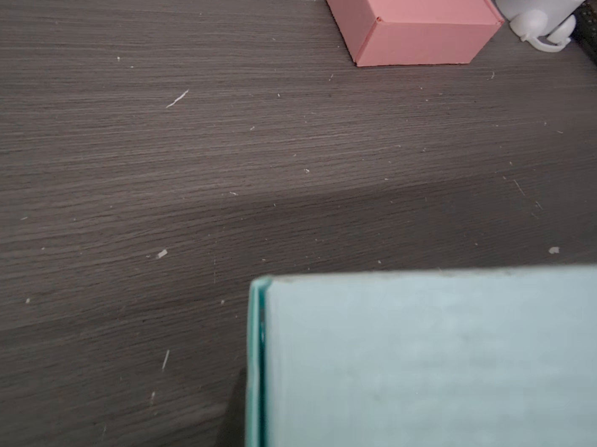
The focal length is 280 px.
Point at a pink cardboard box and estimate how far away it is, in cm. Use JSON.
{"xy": [403, 23], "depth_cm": 24.7}
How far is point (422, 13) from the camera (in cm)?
25.6
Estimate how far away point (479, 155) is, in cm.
26.7
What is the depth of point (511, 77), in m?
0.327
